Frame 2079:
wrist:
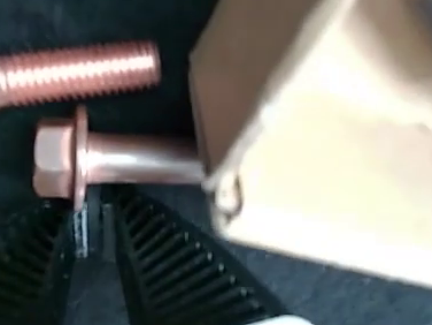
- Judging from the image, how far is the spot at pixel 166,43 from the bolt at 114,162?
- Around 2.7 cm
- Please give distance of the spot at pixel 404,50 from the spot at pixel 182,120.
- Around 4.8 cm
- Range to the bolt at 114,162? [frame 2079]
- Around 10.7 cm
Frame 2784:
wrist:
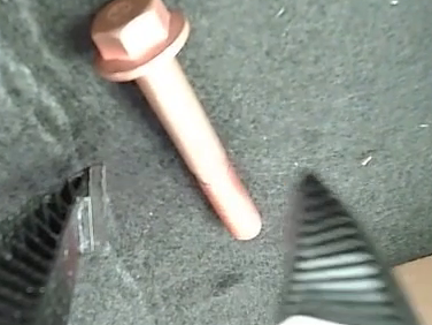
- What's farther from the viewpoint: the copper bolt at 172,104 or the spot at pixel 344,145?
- The spot at pixel 344,145
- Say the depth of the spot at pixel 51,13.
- Around 10.4 cm
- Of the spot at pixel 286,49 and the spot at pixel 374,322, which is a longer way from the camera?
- The spot at pixel 286,49
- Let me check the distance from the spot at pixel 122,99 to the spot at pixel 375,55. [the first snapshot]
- Around 5.4 cm
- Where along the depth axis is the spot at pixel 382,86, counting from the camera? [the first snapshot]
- Around 11.7 cm
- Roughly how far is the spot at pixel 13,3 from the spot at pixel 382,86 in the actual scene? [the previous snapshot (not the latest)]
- Around 7.9 cm
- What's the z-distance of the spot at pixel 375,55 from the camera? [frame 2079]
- Around 11.3 cm
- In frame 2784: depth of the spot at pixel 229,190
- Around 13.7 cm
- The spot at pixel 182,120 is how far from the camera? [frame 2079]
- Around 11.6 cm
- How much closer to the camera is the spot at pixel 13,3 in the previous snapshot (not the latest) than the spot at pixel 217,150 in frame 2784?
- 3.3 cm
